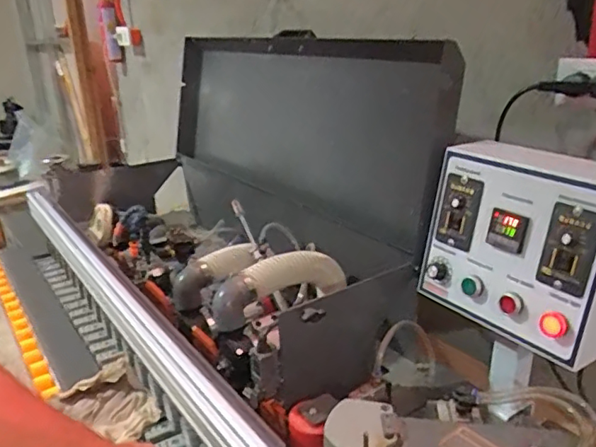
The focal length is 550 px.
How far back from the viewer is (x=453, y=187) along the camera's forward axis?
72.2cm

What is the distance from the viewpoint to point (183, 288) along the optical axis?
980 mm

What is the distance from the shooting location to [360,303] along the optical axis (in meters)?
0.837

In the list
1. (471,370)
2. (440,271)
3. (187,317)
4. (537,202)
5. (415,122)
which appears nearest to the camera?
(537,202)

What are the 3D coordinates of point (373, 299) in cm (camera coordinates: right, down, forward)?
(11.3, 11.4, 81.8)

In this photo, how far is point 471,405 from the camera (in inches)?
26.66

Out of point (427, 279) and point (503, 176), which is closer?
point (503, 176)

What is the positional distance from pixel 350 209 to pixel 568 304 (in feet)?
1.468

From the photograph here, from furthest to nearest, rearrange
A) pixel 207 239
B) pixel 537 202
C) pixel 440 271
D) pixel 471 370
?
1. pixel 207 239
2. pixel 471 370
3. pixel 440 271
4. pixel 537 202

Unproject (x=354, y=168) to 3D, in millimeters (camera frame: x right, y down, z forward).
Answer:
(104, -100, 996)

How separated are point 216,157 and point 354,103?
0.466 meters

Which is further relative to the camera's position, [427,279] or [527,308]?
[427,279]

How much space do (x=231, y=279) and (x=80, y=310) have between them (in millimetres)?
406

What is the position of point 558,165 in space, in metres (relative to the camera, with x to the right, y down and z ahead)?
(0.308, -0.068, 0.647)

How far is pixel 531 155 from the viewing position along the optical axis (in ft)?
2.286

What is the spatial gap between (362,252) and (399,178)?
154 mm

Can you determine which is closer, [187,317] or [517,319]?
[517,319]

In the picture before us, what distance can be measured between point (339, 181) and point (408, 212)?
0.723 ft

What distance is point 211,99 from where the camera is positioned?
1342 mm

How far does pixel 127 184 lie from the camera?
64.76 inches

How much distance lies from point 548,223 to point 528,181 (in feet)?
0.187

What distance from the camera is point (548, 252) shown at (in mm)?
633

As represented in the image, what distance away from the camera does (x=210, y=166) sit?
136.9 cm
